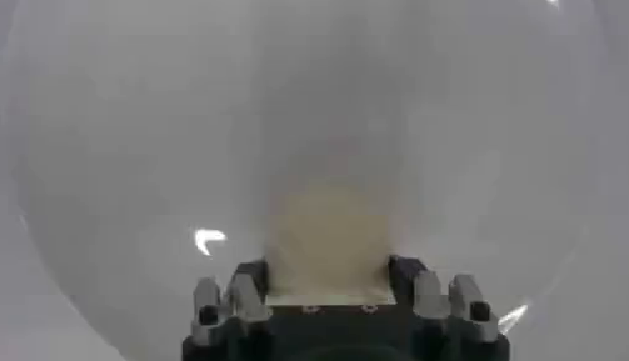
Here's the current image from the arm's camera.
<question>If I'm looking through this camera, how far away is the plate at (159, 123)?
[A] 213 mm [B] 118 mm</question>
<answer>A</answer>
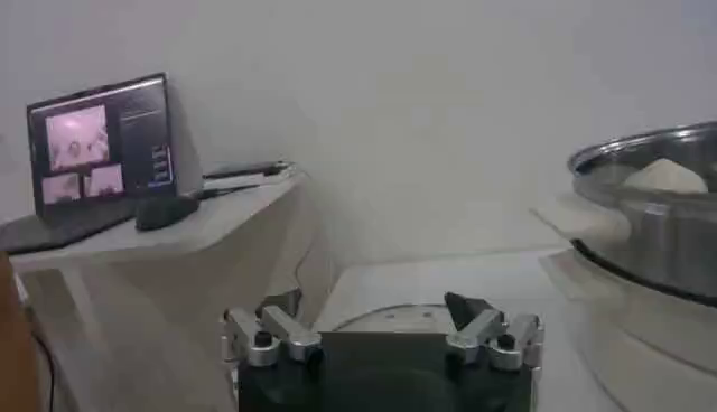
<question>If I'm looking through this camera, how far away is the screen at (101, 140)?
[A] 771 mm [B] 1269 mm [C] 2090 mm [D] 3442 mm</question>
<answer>A</answer>
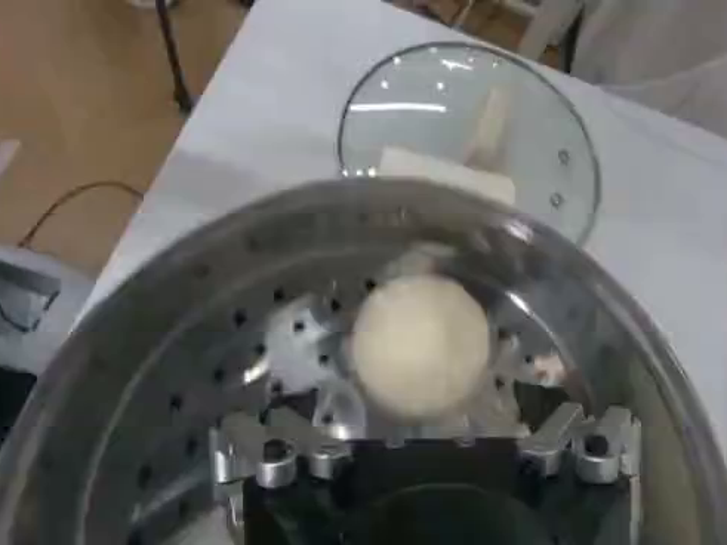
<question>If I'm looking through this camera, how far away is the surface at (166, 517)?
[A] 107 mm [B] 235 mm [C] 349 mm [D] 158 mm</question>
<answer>B</answer>
